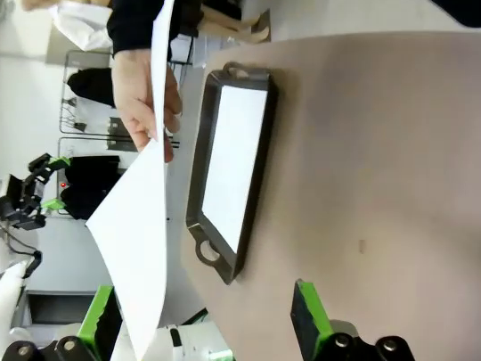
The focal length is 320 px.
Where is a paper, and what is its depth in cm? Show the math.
Location: (241, 106)
Edge pixels: (220, 233), (244, 89)
Span in pixels = √((244 − 220)² + (233 − 89)²) = 146 px
Real span ≈ 29.8 cm
Depth = focal length × real span ÷ span in pixels = 320 × 29.8 ÷ 146 = 65.3 cm
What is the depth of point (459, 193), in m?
0.22
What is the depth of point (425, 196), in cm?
25.2
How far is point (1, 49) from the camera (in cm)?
339.9
